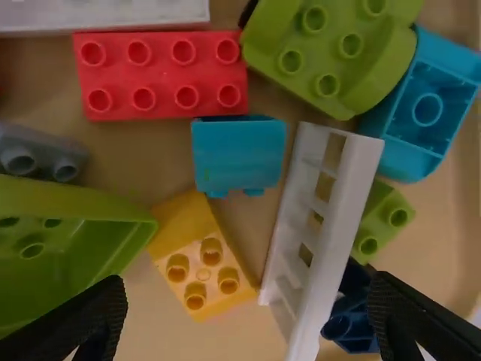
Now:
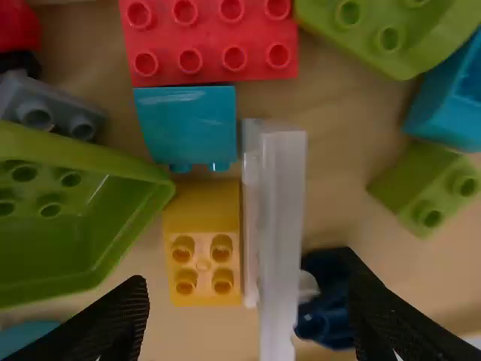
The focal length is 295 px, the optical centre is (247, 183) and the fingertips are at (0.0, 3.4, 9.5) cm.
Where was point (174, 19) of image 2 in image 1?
[128, 59]
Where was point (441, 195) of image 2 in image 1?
[376, 224]
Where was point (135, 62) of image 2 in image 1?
[89, 99]
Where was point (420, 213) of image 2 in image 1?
[359, 241]
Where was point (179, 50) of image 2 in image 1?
[133, 88]
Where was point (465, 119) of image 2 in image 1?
[397, 155]
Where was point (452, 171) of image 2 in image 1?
[386, 202]
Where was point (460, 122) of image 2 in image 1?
[393, 158]
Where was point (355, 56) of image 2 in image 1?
[300, 98]
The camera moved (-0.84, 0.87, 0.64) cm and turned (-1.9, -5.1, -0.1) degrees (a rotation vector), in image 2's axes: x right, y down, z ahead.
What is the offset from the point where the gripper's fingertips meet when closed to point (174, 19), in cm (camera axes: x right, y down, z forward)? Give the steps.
In image 1: (128, 59)
Lens distortion: small
Without the rotation = (128, 59) rotated by (1.9, 5.1, 0.1) degrees = (156, 51)
Disparity in y = 51 − 19 = 32 px
Pixels from centre = 51 − 183 = -132 px
Depth = (focal length × move down − pixels from centre × move ahead) / disparity = (295 × 0.87 − (-132) × 0.64) / 32 = (256.65 − (-84.48)) / 32 = 341.13 / 32 = 10.7 cm
Right of the camera = (x − centre x) × depth / focal length = (174 − 247) × 10.7 / 295 = -2.6 cm
Down from the camera = (y − centre y) × depth / focal length = (19 − 183) × 10.7 / 295 = -5.9 cm
Offset = (right, down, depth) − fingertips = (-2.6, -5.9, 10.7) − (0.0, 3.4, 9.5) = (-2.6, -9.3, 1.2) cm
Between the fingers? no
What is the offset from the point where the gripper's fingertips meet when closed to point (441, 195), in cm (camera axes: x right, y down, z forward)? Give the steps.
In image 1: (376, 224)
Lens distortion: small
Without the rotation = (376, 224) rotated by (1.9, 5.1, 0.1) degrees = (408, 216)
Disparity in x = 408 − 441 = -33 px
Pixels from centre = 408 − 247 = 161 px
Depth = (focal length × move right − pixels from centre × move ahead) / disparity = (295 × (-0.84) − 161 × 0.64) / (-33) = (-247.8 − 103.04) / (-33) = -350.84 / (-33) = 10.6 cm
Right of the camera = (x − centre x) × depth / focal length = (441 − 247) × 10.6 / 295 = 7.0 cm
Down from the camera = (y − centre y) × depth / focal length = (195 − 183) × 10.6 / 295 = 0.4 cm
Offset = (right, down, depth) − fingertips = (7.0, 0.4, 10.6) − (0.0, 3.4, 9.5) = (7.0, -3.0, 1.1) cm
Between the fingers? no
